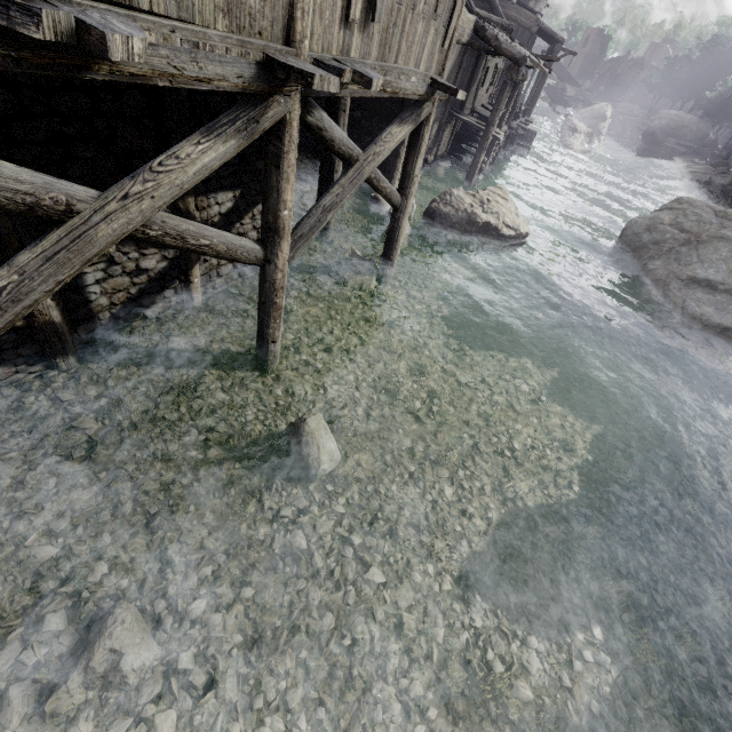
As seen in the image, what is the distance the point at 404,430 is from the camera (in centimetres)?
692

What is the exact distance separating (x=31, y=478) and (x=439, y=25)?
930cm

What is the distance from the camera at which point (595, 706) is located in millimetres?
4566

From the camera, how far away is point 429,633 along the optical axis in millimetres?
4707

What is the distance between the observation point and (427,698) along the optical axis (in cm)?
424

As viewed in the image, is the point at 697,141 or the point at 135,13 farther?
the point at 697,141

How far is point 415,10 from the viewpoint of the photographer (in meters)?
5.50

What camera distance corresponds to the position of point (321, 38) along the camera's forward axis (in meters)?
4.20

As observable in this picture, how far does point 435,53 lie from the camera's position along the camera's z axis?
21.9 feet

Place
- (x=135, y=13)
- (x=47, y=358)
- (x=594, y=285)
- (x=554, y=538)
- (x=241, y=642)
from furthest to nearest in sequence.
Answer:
(x=594, y=285) > (x=554, y=538) > (x=47, y=358) > (x=241, y=642) > (x=135, y=13)

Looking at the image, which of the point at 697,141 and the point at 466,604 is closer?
the point at 466,604

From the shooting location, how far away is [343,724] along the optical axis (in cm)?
390

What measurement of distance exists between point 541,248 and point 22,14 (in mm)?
16826

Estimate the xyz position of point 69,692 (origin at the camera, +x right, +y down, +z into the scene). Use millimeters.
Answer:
(-2815, 3097, 3471)

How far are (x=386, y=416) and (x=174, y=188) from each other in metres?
4.95

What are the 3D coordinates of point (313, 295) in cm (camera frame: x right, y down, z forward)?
(-127, -171, 892)

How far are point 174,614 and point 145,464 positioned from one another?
6.42 ft

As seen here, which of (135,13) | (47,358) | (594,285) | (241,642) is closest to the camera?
(135,13)

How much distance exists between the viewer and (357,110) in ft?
41.3

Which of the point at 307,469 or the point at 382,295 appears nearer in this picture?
the point at 307,469

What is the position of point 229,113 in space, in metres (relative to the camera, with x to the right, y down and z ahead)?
(-1.41, -2.60, 3.78)

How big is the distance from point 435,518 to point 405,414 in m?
2.04

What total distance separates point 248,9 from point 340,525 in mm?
5982
